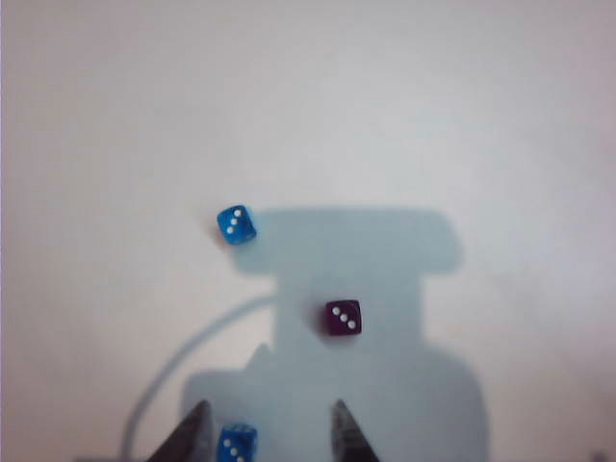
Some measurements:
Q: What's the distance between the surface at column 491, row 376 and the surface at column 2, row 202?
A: About 202 mm
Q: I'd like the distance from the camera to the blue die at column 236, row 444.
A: About 143 mm
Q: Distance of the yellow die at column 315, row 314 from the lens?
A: Not in the image
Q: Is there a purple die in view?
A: Yes
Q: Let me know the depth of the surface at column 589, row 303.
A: About 161 mm
